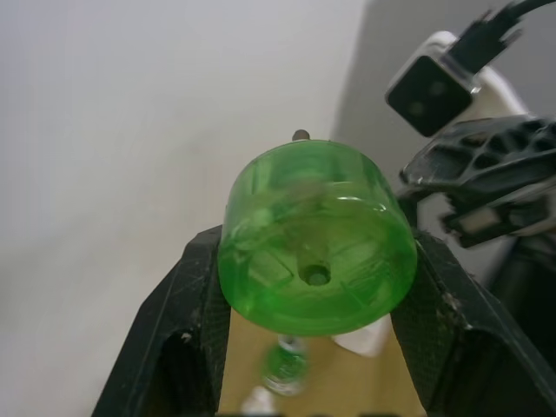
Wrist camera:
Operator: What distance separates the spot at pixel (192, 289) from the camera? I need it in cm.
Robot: 6.6
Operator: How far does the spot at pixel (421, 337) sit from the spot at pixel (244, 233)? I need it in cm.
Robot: 4.2
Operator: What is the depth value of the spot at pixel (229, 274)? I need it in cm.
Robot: 7.0
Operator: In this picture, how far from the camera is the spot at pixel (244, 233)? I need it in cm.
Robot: 6.6
